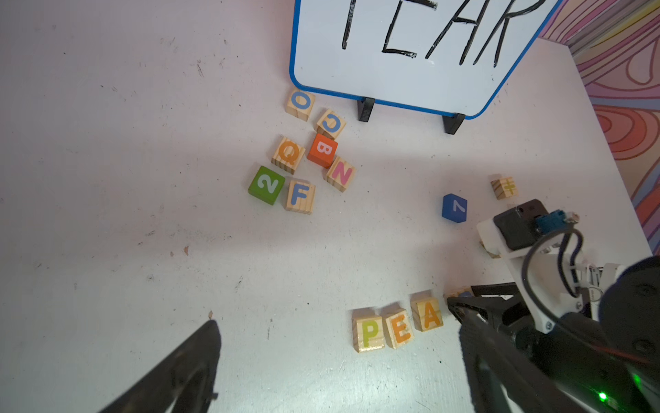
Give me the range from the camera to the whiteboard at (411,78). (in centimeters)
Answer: 30.4 cm
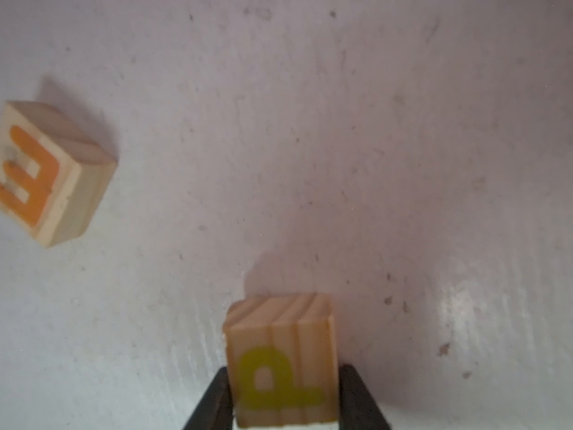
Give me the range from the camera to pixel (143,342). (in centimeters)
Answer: 11.6 cm
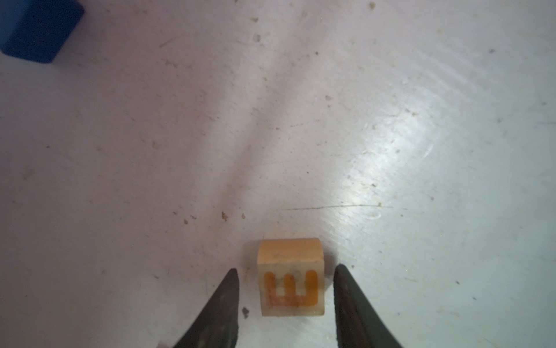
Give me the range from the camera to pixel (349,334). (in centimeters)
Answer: 7.5 cm
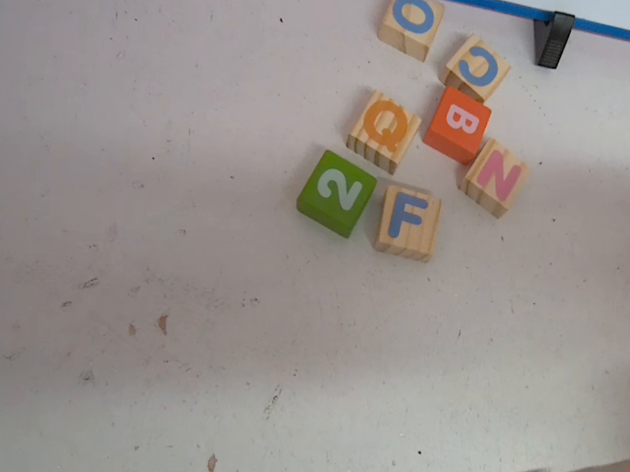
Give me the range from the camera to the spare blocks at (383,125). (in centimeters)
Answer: 27.0 cm
